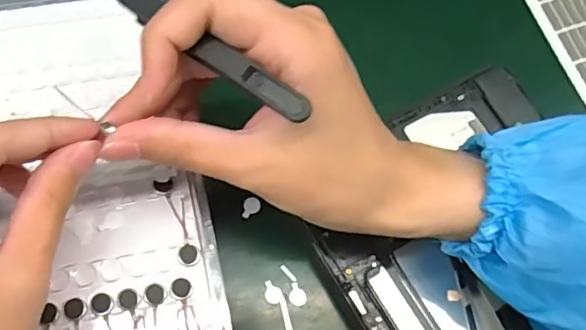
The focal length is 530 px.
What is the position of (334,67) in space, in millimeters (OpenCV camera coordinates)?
(14, -35, 201)

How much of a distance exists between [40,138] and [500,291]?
209 millimetres

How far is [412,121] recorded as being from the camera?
30.8 centimetres

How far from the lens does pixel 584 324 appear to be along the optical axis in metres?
0.245

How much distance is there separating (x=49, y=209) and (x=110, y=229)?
2.43 inches

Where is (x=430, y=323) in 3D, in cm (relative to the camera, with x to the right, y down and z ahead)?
(6.7, 7.9, 26.9)

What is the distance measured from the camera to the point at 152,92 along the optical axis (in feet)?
0.622

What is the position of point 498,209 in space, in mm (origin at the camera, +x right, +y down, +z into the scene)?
(83, 19, 232)

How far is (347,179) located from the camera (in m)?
0.216

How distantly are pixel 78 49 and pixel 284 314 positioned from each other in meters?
0.170

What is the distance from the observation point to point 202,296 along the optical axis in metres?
0.235

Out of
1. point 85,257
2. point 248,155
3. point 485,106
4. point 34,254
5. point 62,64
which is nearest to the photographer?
point 34,254

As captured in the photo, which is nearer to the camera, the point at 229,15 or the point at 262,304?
the point at 229,15

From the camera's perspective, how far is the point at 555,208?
8.71 inches

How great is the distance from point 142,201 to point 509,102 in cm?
21.0

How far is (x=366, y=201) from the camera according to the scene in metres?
0.223

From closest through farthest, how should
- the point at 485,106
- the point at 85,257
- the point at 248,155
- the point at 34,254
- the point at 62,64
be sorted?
the point at 34,254 → the point at 248,155 → the point at 85,257 → the point at 62,64 → the point at 485,106

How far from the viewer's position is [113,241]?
237 millimetres

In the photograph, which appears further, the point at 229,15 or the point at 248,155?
the point at 248,155

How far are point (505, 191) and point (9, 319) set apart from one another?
195 mm

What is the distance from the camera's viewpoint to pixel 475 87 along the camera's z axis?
318 mm

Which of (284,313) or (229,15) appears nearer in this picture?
(229,15)
